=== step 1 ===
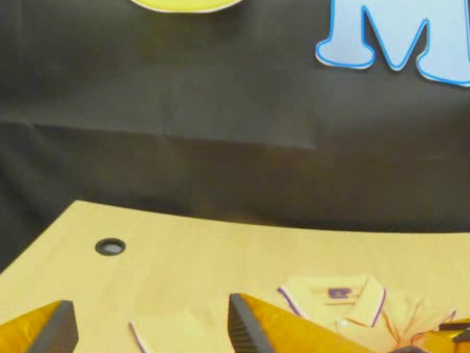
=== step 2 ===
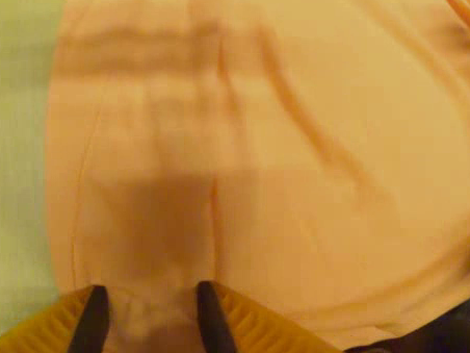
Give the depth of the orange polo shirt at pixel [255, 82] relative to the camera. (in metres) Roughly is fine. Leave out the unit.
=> 0.15
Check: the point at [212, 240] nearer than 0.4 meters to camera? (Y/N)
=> Y.
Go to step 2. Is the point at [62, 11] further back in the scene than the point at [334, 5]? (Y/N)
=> N.
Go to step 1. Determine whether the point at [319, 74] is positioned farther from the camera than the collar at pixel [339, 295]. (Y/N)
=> Y.
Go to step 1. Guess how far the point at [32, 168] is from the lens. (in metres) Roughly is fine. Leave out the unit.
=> 0.71
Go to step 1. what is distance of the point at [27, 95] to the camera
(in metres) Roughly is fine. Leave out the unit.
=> 0.65
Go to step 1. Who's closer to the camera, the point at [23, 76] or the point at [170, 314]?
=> point at [170, 314]
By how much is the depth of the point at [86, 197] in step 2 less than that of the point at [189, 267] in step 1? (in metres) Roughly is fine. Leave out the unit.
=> 0.43
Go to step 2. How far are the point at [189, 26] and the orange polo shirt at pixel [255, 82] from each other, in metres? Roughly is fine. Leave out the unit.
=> 0.05
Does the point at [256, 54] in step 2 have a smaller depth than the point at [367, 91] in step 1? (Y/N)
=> Y.
